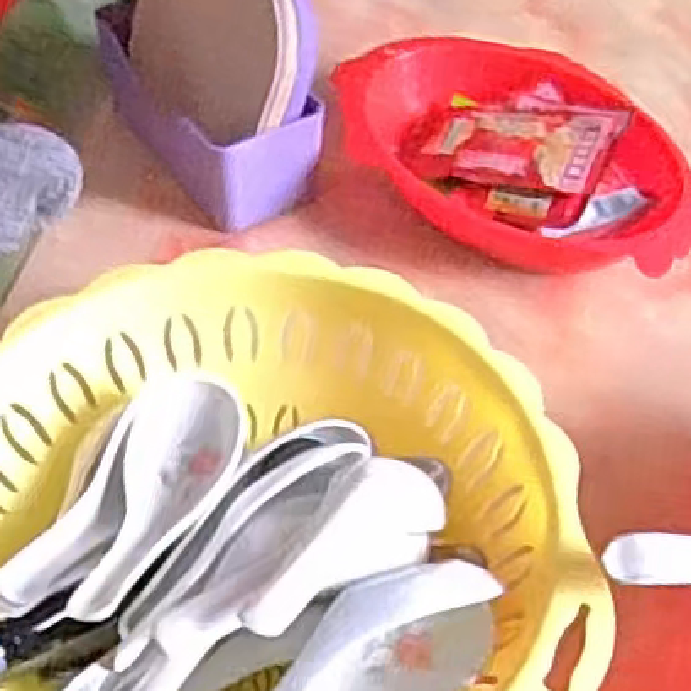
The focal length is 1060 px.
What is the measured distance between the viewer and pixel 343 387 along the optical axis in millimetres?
480

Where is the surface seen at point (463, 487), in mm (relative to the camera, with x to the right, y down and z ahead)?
(50, 60, 448)

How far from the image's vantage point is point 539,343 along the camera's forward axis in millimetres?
526

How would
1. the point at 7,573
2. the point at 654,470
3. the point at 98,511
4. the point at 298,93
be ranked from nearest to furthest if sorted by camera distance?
the point at 7,573
the point at 98,511
the point at 654,470
the point at 298,93

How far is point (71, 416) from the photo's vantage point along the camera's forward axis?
1.507 ft

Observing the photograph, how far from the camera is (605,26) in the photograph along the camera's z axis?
0.699 meters

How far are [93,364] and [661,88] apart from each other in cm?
40.4

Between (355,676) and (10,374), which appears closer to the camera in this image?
(355,676)

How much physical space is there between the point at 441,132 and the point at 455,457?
21.3 cm

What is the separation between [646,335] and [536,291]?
6.0 centimetres

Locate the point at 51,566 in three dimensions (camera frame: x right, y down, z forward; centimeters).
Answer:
(-10.4, 7.9, 38.2)

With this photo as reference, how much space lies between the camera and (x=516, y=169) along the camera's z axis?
545 mm

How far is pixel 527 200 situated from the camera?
53.7cm

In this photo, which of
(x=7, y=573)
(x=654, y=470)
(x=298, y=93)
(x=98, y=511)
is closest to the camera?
(x=7, y=573)

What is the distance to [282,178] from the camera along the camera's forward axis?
0.560 meters

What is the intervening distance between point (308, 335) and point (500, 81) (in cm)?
22.7

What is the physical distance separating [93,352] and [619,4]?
456 mm

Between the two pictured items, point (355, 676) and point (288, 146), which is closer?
point (355, 676)

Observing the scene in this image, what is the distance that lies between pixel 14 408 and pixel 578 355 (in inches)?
10.49

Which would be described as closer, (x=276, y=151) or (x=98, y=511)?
(x=98, y=511)

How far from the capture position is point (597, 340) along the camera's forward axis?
53.0 centimetres

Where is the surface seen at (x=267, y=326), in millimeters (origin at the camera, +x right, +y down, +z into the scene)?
(-35, -8, 479)

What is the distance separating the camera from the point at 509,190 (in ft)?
1.772
